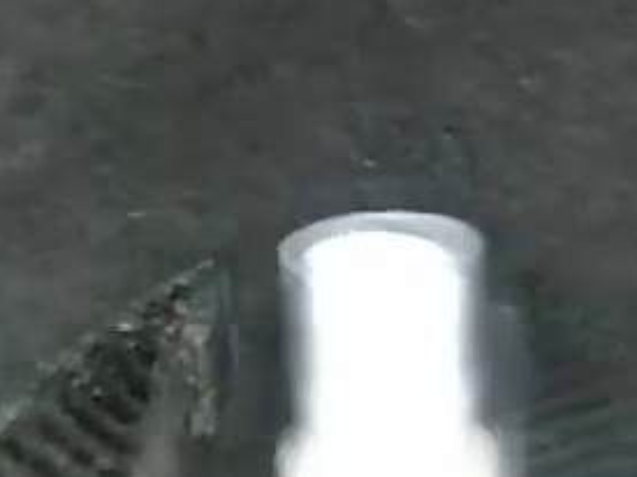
depth at pixel x=49, y=5: 11.7cm.
estimated depth of pixel x=295, y=33: 11.7cm.
dist pixel x=568, y=260 to pixel x=89, y=156: 5.8cm.
estimated 3D distance, pixel x=167, y=184 to pixel x=75, y=265: 1.5cm.
pixel x=167, y=184 depth (from camera): 12.3cm.
pixel x=119, y=47 camera depth: 11.8cm.
pixel x=75, y=265 camera depth: 12.6cm.
depth of pixel x=568, y=260: 12.6cm.
